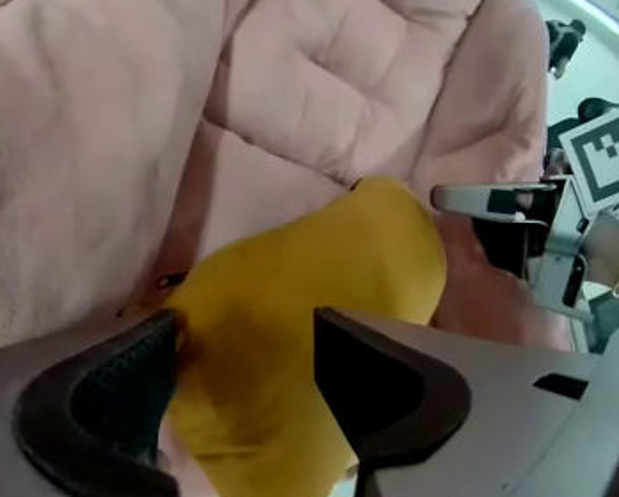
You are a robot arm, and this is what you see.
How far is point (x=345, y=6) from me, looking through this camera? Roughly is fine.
273 millimeters

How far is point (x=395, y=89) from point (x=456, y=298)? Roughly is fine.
304 millimeters

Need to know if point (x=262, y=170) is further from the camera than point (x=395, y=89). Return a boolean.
false

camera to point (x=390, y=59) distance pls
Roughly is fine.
344 millimeters

